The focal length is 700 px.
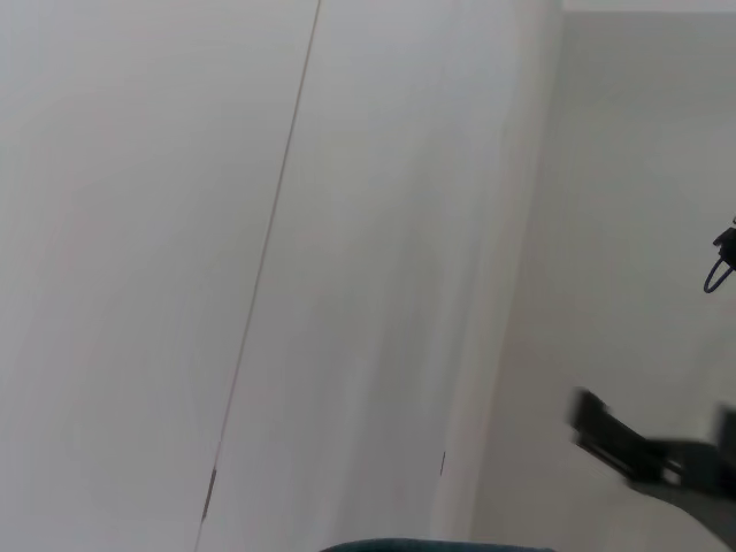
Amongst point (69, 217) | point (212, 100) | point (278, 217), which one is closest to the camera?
point (69, 217)

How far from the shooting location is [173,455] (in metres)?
0.542

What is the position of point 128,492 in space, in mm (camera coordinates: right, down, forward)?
(-164, 152, 502)

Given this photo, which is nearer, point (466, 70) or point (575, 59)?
point (466, 70)

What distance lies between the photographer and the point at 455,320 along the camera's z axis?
47.73 inches

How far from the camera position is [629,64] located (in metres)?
1.708

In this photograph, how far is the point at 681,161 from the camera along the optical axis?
1619mm

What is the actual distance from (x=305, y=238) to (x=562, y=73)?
1.301 m

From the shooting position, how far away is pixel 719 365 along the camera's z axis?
1507 mm

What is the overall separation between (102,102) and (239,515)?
1.271 ft

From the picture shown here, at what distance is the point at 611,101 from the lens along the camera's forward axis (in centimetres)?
170.4

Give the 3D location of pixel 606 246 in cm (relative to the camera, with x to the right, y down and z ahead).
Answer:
(57.1, -7.6, 163.2)

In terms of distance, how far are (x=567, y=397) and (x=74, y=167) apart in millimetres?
1370

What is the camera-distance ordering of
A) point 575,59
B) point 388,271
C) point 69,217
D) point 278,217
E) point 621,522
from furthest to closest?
point 575,59 → point 621,522 → point 388,271 → point 278,217 → point 69,217

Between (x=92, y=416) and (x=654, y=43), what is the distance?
165.8 centimetres

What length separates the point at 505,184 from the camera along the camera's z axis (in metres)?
1.416

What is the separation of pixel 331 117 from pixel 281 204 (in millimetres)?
122

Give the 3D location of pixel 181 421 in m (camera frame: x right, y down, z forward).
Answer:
(-0.138, 0.110, 0.545)

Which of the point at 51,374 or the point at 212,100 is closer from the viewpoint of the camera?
the point at 51,374

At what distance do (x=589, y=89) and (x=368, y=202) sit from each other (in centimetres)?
113.5

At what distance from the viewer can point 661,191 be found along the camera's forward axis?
5.312 feet

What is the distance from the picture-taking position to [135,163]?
467 millimetres

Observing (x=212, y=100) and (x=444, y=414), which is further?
(x=444, y=414)
